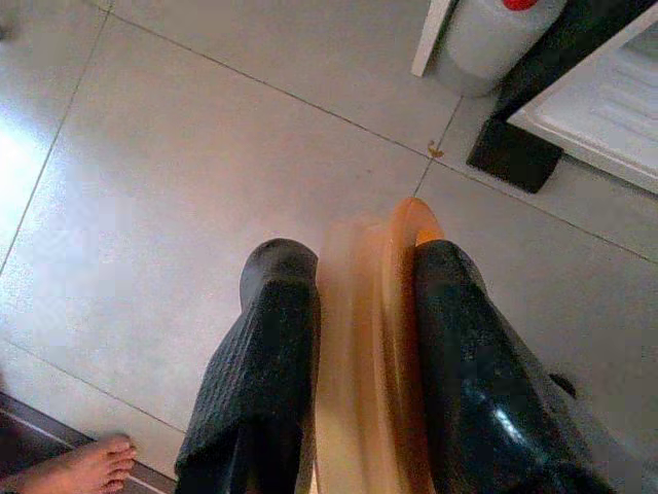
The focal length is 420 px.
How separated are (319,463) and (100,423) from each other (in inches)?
32.51

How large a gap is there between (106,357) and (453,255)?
0.79 m

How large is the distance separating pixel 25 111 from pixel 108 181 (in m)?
0.19

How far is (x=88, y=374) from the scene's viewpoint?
72.9 centimetres

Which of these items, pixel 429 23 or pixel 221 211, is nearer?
pixel 429 23

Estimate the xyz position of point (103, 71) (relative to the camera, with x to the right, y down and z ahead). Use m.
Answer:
(-0.375, -0.287, 0.681)

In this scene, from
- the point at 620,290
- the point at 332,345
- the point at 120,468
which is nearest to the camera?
the point at 332,345

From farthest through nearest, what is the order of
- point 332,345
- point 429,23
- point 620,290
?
point 620,290 → point 429,23 → point 332,345

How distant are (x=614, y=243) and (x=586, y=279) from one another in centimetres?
6.8

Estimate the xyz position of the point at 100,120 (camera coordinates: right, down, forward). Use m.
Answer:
(-0.379, -0.206, 0.680)

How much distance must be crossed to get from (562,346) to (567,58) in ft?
1.42

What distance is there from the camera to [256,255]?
14.5 cm

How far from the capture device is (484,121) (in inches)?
24.81

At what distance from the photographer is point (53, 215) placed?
694mm

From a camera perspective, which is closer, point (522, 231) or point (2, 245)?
point (522, 231)

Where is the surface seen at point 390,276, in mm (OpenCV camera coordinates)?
(11, 6, 81)

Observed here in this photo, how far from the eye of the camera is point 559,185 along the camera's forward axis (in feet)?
2.06

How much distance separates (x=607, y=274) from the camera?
0.63 metres

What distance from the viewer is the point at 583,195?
0.63 meters

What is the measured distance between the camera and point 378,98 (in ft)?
2.11

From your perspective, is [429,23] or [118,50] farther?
[118,50]

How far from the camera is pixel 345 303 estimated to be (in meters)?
0.08

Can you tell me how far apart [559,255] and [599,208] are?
92 mm
